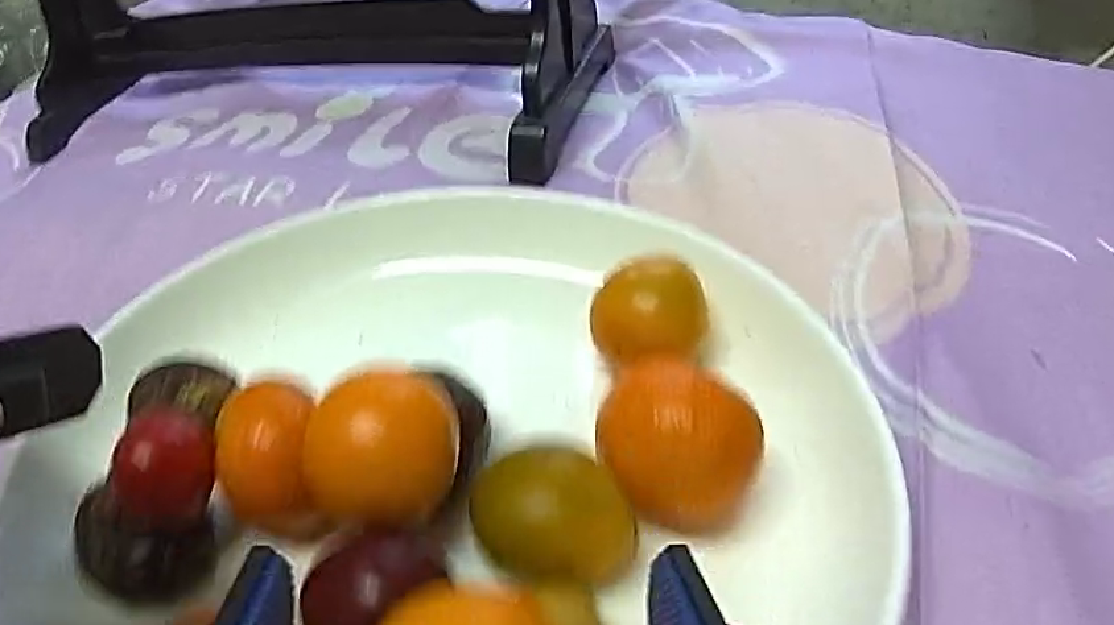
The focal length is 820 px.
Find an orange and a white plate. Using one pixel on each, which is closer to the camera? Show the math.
Orange: at (677, 433), depth ≈ 19.6 cm
White plate: at (479, 284), depth ≈ 29.2 cm
Compare the depths: 19.6 < 29.2
Answer: orange
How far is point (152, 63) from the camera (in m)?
0.492
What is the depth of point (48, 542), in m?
0.213
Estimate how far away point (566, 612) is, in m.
0.178
